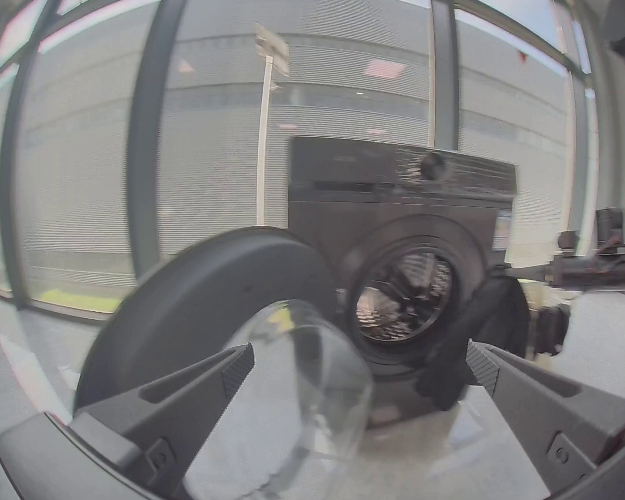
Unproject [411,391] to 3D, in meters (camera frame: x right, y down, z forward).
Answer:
(0.279, 0.436, 0.590)

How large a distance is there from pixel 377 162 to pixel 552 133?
1.77 meters

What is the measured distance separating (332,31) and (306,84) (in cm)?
33.5

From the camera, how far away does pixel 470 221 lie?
1.521ft

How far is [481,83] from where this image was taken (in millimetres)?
850

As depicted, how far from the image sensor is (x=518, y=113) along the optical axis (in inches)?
35.61

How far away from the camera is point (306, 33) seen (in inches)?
34.05

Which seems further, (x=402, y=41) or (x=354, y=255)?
(x=402, y=41)

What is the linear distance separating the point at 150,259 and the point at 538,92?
8.431 feet

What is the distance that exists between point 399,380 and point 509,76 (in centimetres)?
174.0

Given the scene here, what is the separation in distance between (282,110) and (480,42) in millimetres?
1246

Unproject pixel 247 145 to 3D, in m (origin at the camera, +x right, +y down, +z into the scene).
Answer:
(-0.315, -0.476, 1.005)

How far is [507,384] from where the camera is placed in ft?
0.19

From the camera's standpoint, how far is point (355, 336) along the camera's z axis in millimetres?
525

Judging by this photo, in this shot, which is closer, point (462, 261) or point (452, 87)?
point (462, 261)

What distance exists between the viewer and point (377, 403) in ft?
1.93

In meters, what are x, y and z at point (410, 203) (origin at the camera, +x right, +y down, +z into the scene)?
(0.203, -0.098, 0.443)

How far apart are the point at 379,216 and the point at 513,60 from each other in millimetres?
1620

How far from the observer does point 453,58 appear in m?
0.81

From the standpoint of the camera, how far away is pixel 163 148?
0.98 meters

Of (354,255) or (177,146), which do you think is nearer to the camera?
(354,255)
